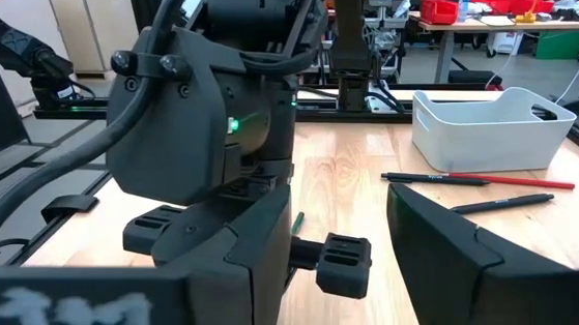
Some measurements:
Relative to my fingers, the white bin @ (473, 137) is on my right.
To line the gripper up with the black pen @ (536, 199), it should move 276 mm to the right and 158 mm down.
The red pencil is located 428 mm from the end effector's fingertips.
Ignoring sideways offset, the white bin @ (473, 137) is ahead of the fingertips along the tool axis by 323 mm.
